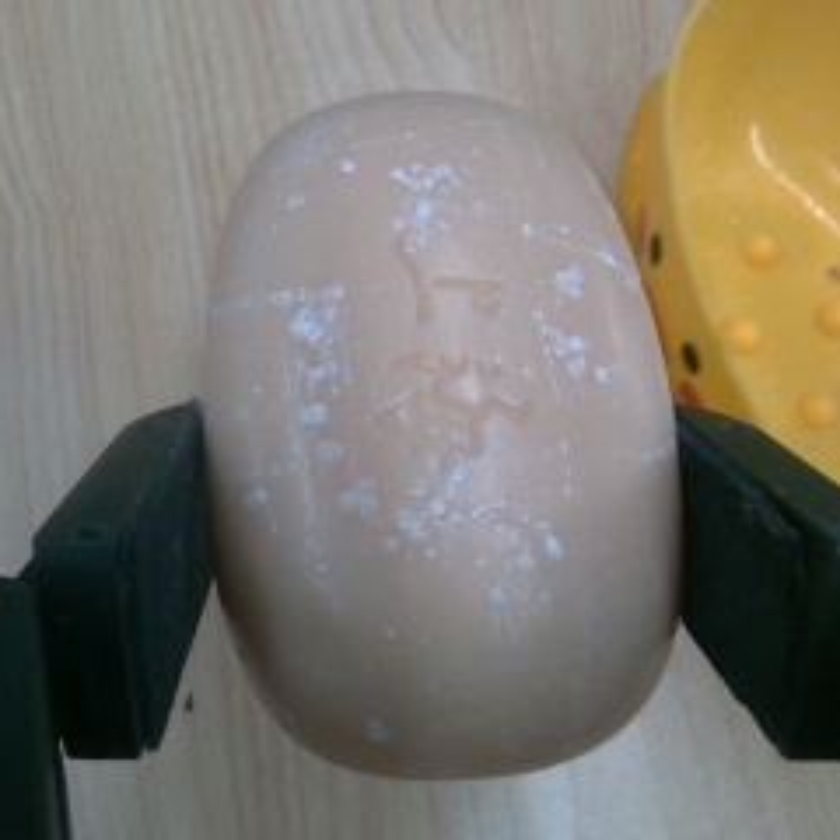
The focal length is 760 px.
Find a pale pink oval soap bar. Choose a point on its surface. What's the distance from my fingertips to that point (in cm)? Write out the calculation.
Where the fingertips would meet: pixel (433, 463), depth ≈ 11.2 cm
Pale pink oval soap bar: pixel (439, 411), depth ≈ 7.5 cm
Ahead = object depth − fingertip depth = 7.5 − 11.2 = -3.7 cm
Right of the fingertips ≈ -0.2 cm
Down from the fingertips ≈ -0.7 cm
Total distance = √(ahead² + right² + down²) = √((-3.7)² + (-0.2)² + (-0.7)²) = 3.8 cm
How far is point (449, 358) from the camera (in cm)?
7.7
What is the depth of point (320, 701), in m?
0.076
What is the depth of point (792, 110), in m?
0.160
